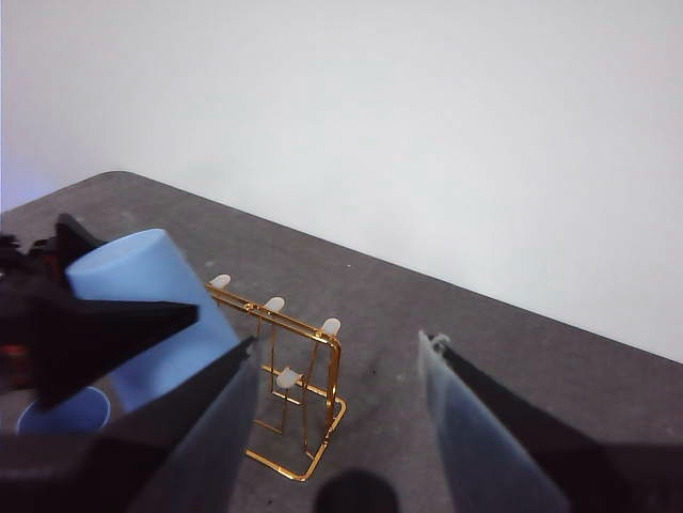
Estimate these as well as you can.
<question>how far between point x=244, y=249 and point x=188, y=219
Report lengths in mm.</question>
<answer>Straight line: 153 mm.</answer>
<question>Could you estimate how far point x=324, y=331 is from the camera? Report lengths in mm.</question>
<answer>I'd estimate 534 mm.</answer>
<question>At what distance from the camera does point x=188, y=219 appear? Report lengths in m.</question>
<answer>Estimated at 0.976 m.</answer>
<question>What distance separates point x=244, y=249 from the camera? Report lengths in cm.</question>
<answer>Maybe 91.6 cm.</answer>
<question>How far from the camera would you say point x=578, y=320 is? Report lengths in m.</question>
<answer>I'd estimate 0.846 m.</answer>
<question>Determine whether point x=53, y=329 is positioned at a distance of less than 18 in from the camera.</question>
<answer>Yes</answer>
